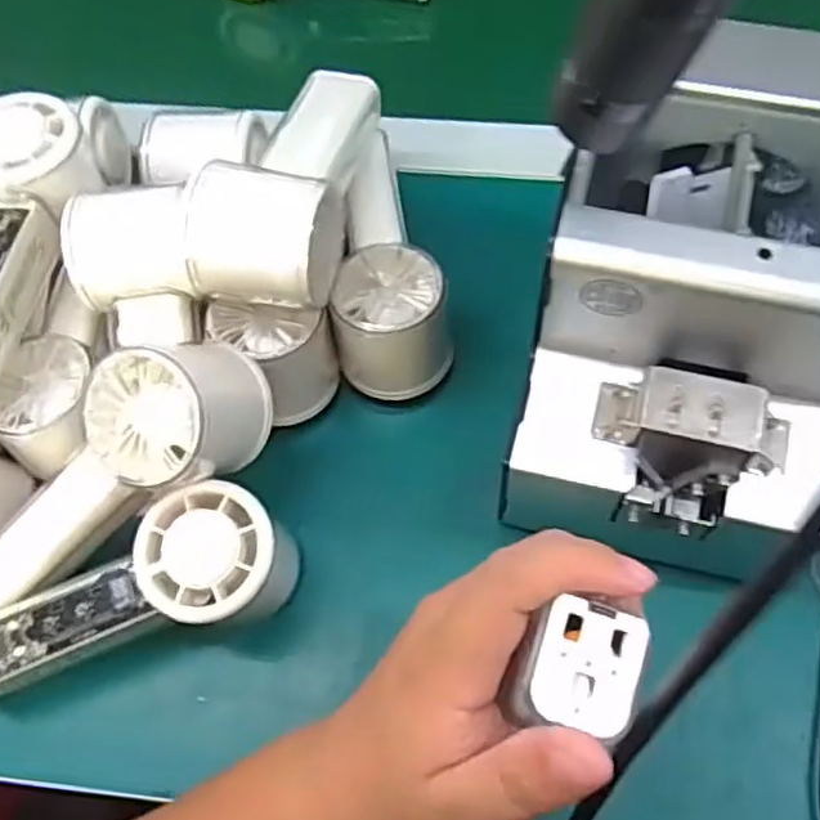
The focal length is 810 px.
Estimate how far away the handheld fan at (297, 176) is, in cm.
38.6
